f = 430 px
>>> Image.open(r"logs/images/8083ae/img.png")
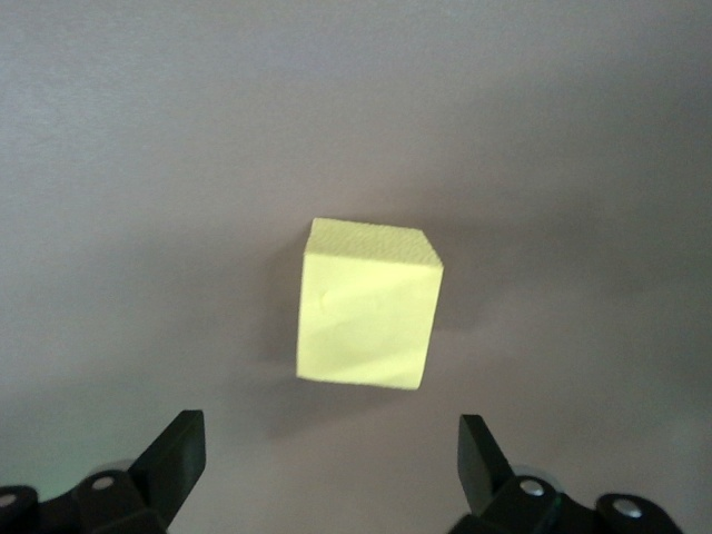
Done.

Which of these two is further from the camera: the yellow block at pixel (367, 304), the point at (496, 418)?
point at (496, 418)
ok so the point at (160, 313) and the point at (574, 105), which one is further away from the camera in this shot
point at (160, 313)
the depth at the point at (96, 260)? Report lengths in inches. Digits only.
9.2
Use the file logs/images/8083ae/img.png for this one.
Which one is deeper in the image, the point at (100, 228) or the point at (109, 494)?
point at (100, 228)
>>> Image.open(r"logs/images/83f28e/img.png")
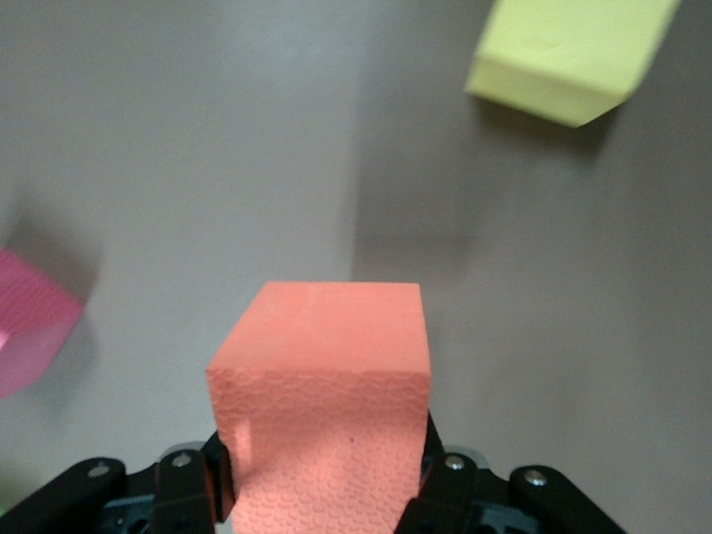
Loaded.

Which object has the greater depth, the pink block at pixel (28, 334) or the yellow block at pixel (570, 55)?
pink block
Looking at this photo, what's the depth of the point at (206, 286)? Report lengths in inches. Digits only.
10.2
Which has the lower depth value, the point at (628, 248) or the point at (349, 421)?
point at (349, 421)
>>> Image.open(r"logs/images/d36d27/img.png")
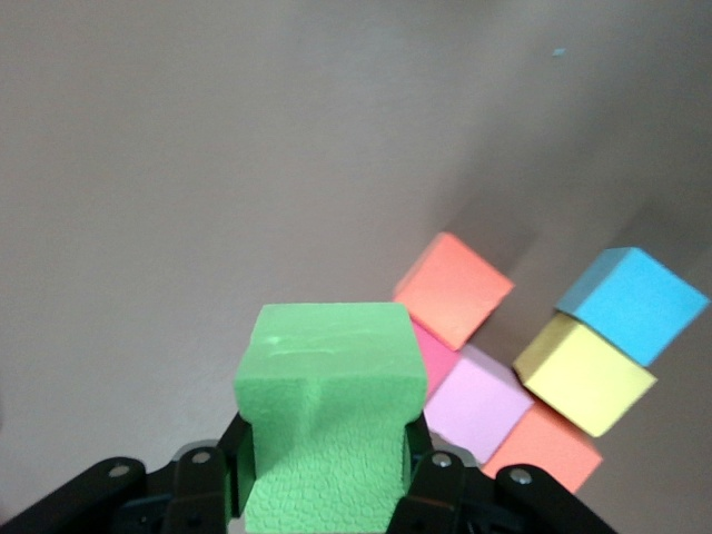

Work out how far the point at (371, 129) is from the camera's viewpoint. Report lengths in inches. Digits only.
13.8
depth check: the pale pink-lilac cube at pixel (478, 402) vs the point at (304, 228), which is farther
point at (304, 228)
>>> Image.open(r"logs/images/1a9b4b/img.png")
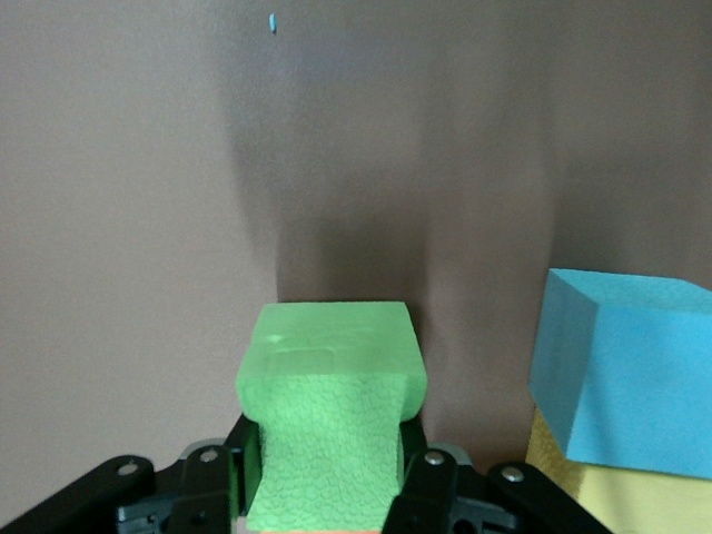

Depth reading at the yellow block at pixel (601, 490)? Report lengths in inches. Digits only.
6.2
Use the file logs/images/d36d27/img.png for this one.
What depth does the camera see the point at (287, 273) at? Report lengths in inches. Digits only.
14.7
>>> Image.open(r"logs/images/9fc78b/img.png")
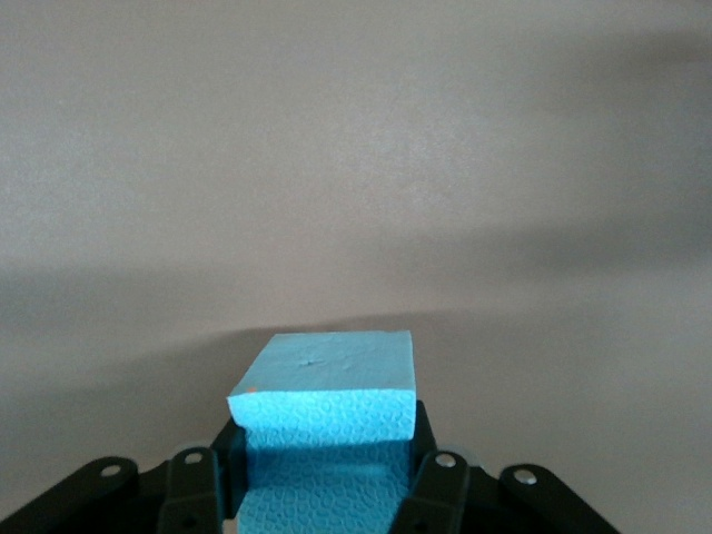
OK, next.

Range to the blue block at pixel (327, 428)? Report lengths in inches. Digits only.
5.2
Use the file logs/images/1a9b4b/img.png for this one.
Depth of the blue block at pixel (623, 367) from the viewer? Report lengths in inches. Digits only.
5.7
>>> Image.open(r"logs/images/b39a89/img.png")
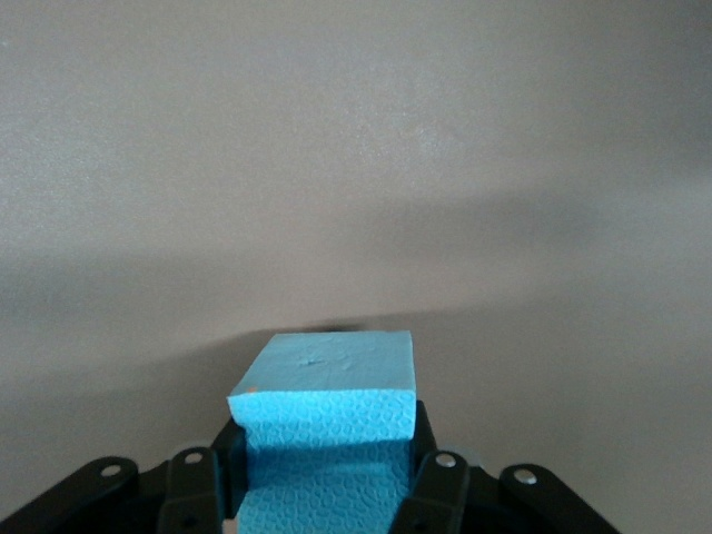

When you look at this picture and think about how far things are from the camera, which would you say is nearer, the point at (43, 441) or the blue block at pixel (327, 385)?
blue block at pixel (327, 385)
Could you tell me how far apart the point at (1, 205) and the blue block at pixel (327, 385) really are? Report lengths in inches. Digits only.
6.5
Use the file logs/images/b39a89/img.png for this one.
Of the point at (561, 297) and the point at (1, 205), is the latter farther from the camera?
no
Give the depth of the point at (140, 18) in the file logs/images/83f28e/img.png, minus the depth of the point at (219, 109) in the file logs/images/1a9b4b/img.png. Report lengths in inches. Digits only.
2.1
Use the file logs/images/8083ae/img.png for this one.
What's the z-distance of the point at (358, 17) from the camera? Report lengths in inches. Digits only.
7.6
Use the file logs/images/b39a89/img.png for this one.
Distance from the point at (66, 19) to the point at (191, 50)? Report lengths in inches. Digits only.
2.0
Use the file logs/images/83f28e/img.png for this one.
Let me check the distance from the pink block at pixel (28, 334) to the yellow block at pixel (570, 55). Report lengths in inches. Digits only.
11.4
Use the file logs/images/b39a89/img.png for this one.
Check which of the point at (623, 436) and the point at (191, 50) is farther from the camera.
point at (623, 436)
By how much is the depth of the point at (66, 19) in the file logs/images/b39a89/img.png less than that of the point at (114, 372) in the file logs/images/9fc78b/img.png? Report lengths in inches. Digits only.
1.8
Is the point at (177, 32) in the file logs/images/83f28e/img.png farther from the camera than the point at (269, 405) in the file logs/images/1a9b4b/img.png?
yes
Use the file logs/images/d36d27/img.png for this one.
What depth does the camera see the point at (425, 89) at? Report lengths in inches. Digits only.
13.5
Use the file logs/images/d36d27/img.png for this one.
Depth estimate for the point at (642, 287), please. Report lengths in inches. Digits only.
11.4
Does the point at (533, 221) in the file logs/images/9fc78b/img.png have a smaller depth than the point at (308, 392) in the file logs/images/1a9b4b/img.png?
no
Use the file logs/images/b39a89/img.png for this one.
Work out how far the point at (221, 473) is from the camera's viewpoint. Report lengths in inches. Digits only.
4.6
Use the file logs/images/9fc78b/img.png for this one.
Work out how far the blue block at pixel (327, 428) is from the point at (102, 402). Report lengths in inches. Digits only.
6.2
